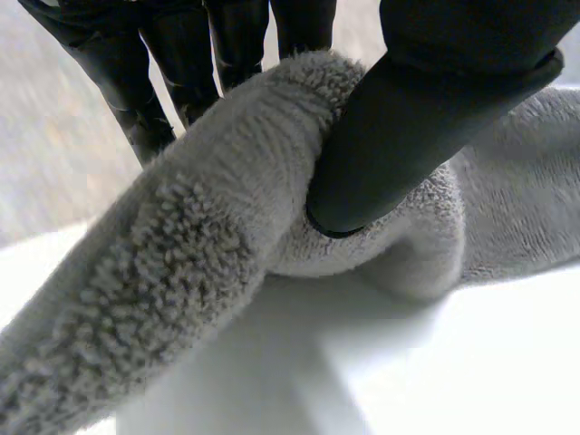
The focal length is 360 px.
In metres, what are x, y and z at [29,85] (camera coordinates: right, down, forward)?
(-0.401, -0.207, 0.541)

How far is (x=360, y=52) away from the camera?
2.326 ft

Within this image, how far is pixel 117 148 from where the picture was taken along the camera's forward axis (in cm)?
60.7

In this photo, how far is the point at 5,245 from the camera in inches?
23.19

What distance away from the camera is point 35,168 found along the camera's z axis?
22.57 inches

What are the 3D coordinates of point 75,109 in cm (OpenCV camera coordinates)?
(-34.8, -18.0, 57.0)

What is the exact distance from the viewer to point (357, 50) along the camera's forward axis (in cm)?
70.6

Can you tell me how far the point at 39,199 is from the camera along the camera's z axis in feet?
1.928

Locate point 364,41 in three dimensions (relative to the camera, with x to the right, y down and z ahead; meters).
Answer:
(0.147, -0.358, 0.706)

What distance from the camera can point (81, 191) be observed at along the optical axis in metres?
0.606

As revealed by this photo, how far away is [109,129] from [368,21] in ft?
1.732

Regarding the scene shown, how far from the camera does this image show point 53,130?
1.861 ft

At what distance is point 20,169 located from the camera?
56.7 centimetres
